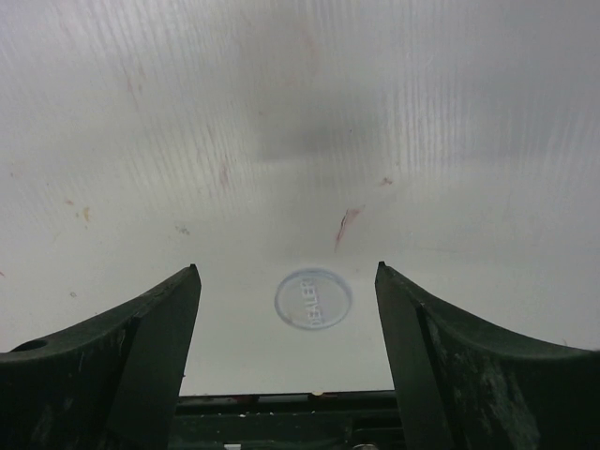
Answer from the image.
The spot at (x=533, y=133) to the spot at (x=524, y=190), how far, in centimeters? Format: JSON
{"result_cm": 3.2}

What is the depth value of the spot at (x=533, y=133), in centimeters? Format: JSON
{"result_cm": 18.4}

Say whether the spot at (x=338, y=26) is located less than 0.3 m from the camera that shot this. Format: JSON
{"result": true}

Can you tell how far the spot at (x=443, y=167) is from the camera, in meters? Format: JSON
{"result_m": 0.196}

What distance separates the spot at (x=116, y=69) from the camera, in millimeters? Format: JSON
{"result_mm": 180}

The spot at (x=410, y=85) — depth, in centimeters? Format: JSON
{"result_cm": 17.6}

